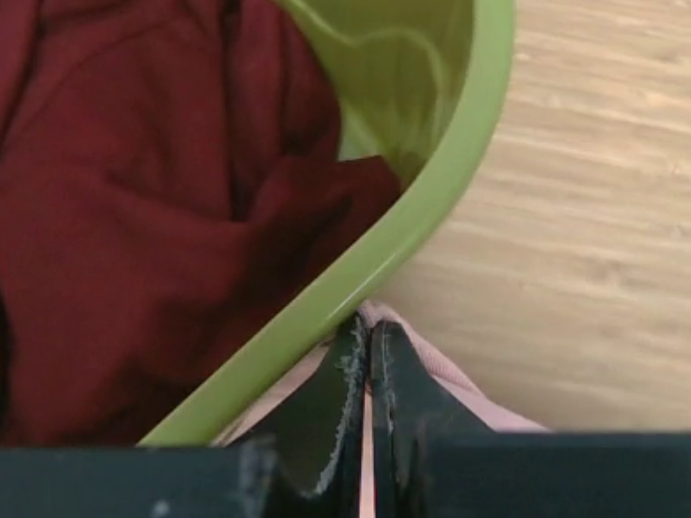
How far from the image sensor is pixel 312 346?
13.0 centimetres

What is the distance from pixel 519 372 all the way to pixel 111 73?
0.20 m

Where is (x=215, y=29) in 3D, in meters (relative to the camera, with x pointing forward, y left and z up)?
(0.264, 0.049, 0.087)

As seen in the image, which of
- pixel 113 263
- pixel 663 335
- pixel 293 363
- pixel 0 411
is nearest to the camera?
pixel 293 363

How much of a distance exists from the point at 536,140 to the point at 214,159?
0.507ft

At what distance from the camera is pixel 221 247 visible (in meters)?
0.22

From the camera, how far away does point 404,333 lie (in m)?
0.14

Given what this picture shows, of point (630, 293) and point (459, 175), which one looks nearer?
point (459, 175)

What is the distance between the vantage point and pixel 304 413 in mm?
95

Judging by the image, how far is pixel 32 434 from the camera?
23.5 cm

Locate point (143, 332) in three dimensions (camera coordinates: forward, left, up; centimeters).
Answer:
(21.6, 6.2, -2.2)

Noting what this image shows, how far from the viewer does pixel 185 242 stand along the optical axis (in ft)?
0.71

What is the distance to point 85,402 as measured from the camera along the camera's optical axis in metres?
0.23

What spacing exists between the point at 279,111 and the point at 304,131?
0.49 inches

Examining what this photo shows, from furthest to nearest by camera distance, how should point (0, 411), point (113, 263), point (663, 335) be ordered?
point (663, 335)
point (0, 411)
point (113, 263)

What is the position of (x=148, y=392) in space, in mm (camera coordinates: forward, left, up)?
(225, 62, -42)

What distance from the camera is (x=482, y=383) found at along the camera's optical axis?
28.9cm

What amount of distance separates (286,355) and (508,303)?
0.616 ft

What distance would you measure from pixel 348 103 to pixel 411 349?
170 millimetres

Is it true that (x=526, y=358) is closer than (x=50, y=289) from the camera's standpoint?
No

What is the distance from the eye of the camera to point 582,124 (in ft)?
1.03

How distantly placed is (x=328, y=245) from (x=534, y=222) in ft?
0.37

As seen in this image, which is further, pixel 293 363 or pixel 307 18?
pixel 307 18
